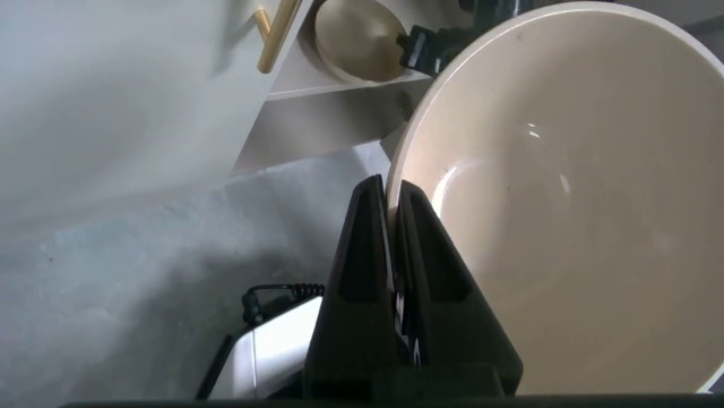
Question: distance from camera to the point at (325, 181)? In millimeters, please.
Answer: Along the camera's viewing axis, the point at (325, 181) is 897 millimeters out.

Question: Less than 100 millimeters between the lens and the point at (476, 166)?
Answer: nope

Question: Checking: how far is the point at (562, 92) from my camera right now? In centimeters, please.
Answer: The point at (562, 92) has a depth from the camera of 14.9 centimeters.

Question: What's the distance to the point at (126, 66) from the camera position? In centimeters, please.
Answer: Relative to the camera, the point at (126, 66) sits at a depth of 25.2 centimeters.

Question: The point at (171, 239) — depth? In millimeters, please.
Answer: Along the camera's viewing axis, the point at (171, 239) is 717 millimeters out.

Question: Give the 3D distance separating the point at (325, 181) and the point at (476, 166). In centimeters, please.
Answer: In the real scene, the point at (325, 181) and the point at (476, 166) are separated by 74.7 centimeters, point to point.

